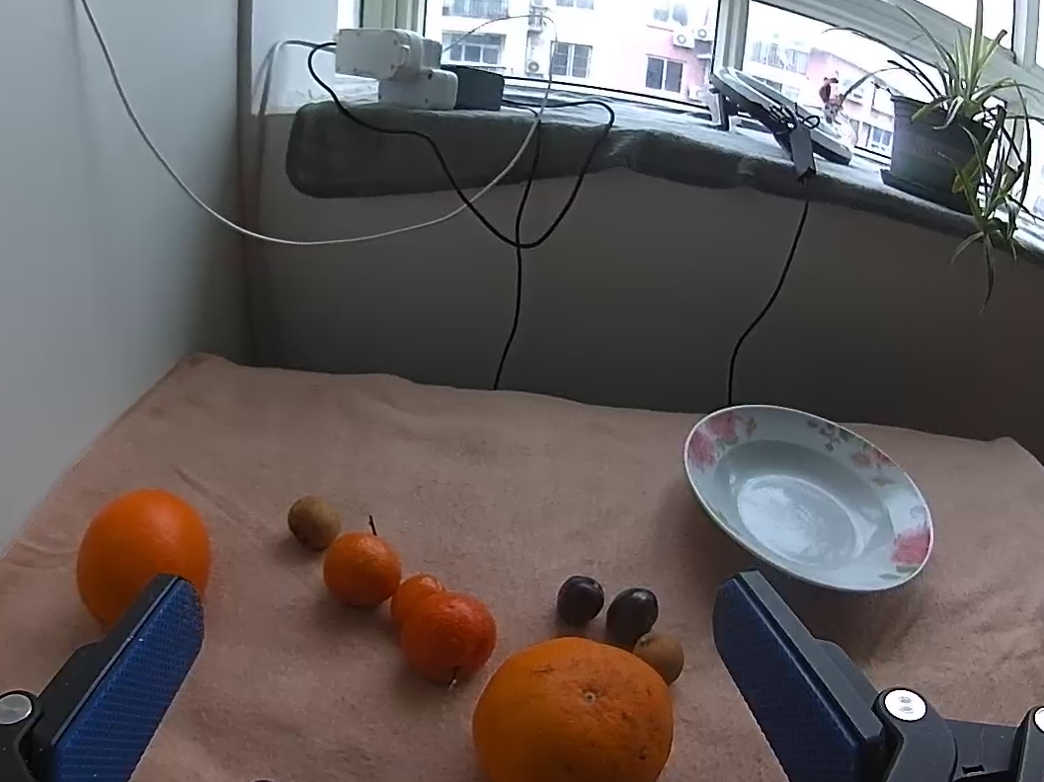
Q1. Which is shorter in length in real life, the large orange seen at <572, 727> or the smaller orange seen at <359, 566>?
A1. the smaller orange

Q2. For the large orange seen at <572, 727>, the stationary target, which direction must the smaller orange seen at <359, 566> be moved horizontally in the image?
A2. right

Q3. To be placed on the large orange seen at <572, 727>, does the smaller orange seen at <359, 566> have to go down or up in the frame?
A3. down

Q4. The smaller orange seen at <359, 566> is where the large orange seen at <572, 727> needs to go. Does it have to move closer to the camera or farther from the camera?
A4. farther

